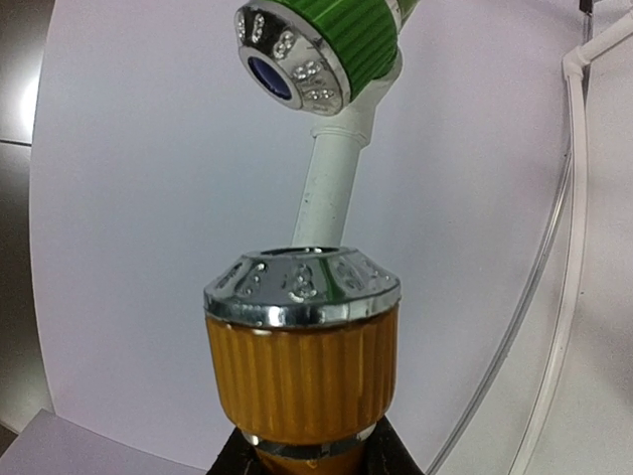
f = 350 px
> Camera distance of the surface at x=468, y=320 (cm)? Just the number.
55.3
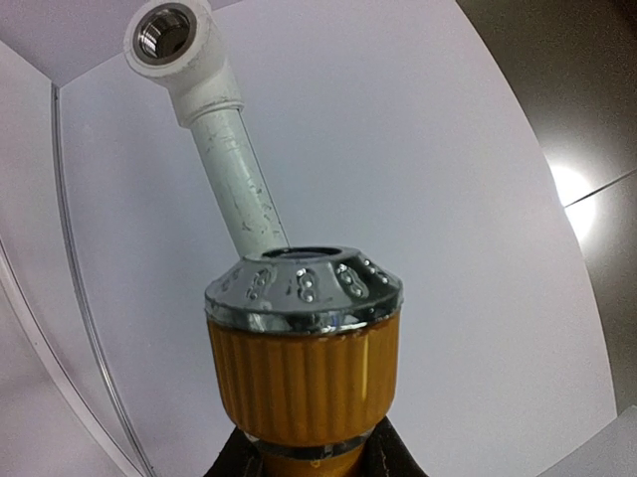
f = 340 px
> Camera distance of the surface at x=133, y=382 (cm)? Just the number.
52.4
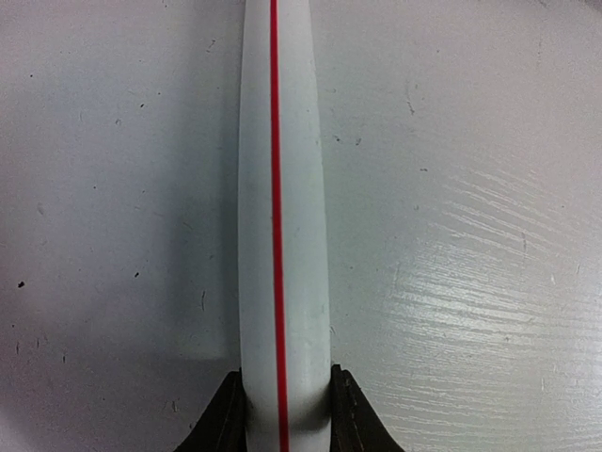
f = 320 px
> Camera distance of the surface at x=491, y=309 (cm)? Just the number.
9.6
